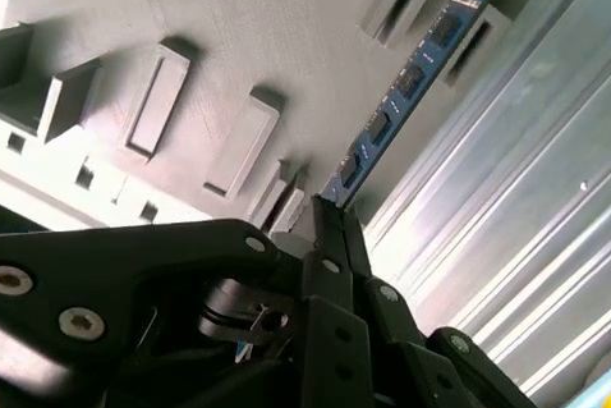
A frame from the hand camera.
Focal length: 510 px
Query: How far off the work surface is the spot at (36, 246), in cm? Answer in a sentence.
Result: Measured up from the work surface, the spot at (36, 246) is at 18.7 cm.
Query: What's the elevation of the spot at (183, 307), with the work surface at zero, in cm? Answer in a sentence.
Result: The spot at (183, 307) is 17.1 cm above the work surface.
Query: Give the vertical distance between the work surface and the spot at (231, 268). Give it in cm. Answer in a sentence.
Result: The spot at (231, 268) is 16.7 cm above the work surface.
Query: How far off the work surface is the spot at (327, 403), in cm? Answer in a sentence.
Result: Relative to the work surface, the height of the spot at (327, 403) is 20.1 cm.
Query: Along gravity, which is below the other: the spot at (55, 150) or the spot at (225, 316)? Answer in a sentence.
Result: Of the spot at (55, 150) and the spot at (225, 316), the spot at (55, 150) is lower.
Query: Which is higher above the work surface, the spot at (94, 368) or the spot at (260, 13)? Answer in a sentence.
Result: Of the spot at (94, 368) and the spot at (260, 13), the spot at (94, 368) is higher.
